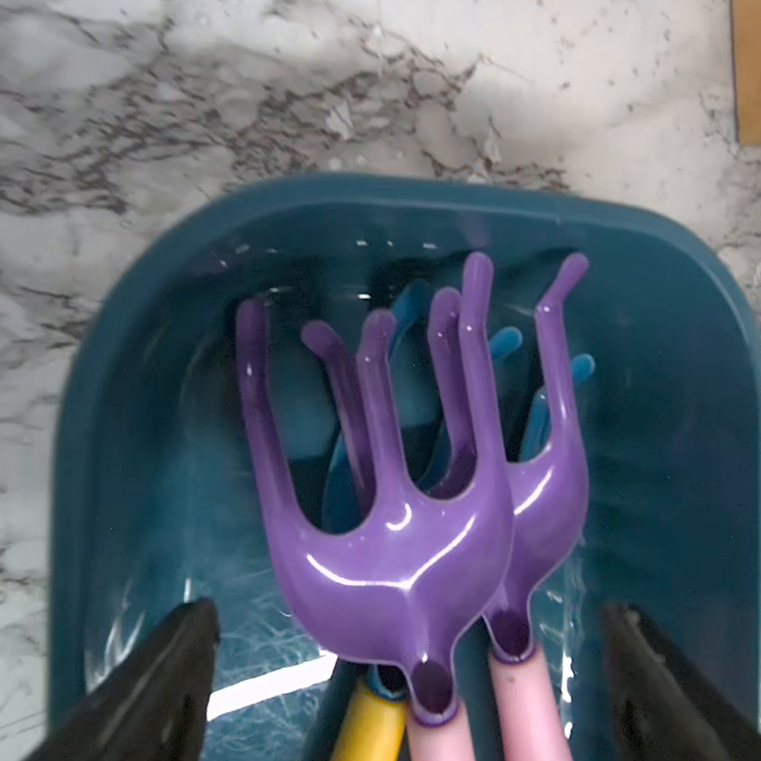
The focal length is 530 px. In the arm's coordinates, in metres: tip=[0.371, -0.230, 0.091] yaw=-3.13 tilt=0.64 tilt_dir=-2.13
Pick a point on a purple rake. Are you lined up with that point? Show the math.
Purple rake: at (394, 552)
Where the gripper would land if it went straight down: (350, 561)
Offset right in the picture: about 0.011 m
Offset up in the picture: about 0.002 m
Picture right, in the arm's axes = (cos(yaw), sin(yaw)) = (cos(-3.13), sin(-3.13)) = (-1.000, -0.012)
Picture up, in the arm's axes = (-sin(yaw), cos(yaw)) = (0.012, -1.000)
Move = offset right * picture right + offset up * picture up = 0.011 * (-1.000, -0.012) + 0.002 * (0.012, -1.000) = (-0.011, -0.002) m
Target = tip + move = (0.371, -0.230) + (-0.011, -0.002) = (0.360, -0.232) m
Distance to move = sqrt((-0.011)^2 + (-0.002)^2) = 0.011 m
Lined up (within 0.02 m)? 0.011 < 0.02, so yes
